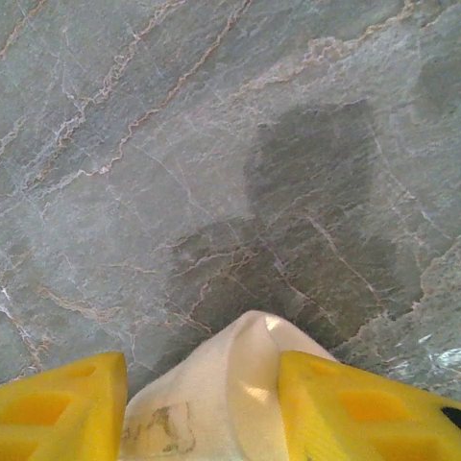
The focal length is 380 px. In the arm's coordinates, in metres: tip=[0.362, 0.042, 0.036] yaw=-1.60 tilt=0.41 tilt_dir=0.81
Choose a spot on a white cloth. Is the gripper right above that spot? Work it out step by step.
White cloth: at (212, 408)
Where the gripper would land: (202, 368)
Gap right in the picture ≈ 0.005 m
Gap up in the picture ≈ -0.004 m
Picture right, in the arm's axes = (cos(yaw), sin(yaw)) = (cos(-1.60), sin(-1.60)) = (-0.029, -1.000)
Picture up, in the arm's axes = (-sin(yaw), cos(yaw)) = (1.000, -0.029)
Move = gap right * picture right + gap up * picture up = 0.005 * (-0.029, -1.000) + (-0.004) * (1.000, -0.029) = (-0.004, -0.005) m
New position = tip + move = (0.362, 0.042) + (-0.004, -0.005) = (0.358, 0.037) m
Distance to move = sqrt((-0.004)^2 + (-0.005)^2) = 0.006 m
Lined up (within 0.02 m)? 0.006 < 0.02, so yes
